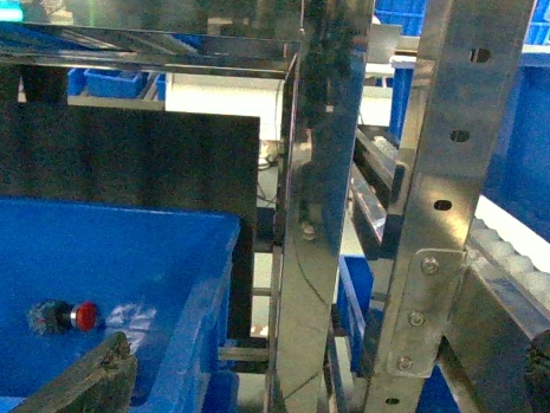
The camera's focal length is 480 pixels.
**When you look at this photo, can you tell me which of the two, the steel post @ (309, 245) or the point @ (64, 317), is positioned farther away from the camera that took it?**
point @ (64, 317)

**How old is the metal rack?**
Can't tell from the photo.

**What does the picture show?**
A shiny metal rack with upright posts stands among blue bins, one of which holds a small item with a red end.

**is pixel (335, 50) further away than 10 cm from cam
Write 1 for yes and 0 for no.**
1

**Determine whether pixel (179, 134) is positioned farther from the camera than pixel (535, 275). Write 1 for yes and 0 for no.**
1

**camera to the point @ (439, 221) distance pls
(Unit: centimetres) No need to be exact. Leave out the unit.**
34

